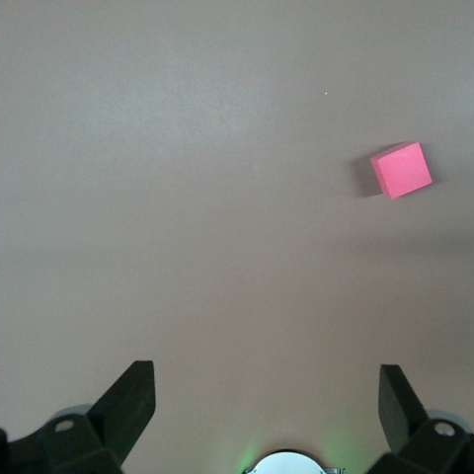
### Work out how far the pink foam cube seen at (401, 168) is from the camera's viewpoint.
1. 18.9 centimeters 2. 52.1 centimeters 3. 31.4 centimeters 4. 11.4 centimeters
2

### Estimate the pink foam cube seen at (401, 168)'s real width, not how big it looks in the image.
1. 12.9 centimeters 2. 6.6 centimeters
2

